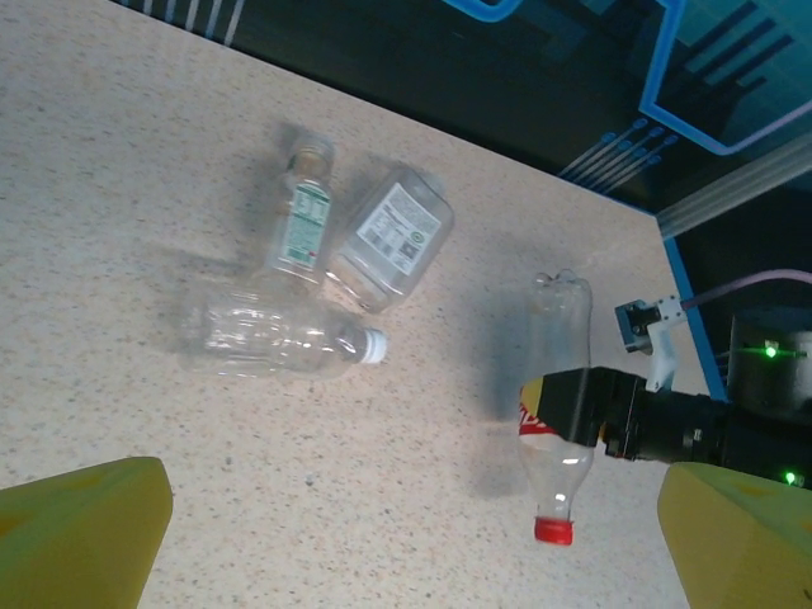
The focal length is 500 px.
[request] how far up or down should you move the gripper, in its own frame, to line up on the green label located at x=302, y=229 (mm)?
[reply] 53 down
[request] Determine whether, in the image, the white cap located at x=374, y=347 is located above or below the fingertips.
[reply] above
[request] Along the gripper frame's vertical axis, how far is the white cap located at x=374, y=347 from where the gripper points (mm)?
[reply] 148 down
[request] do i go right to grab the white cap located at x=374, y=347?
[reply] no
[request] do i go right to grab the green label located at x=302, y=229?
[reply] no
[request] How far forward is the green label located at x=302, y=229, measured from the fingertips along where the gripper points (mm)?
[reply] 308
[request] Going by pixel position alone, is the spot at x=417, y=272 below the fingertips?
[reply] no
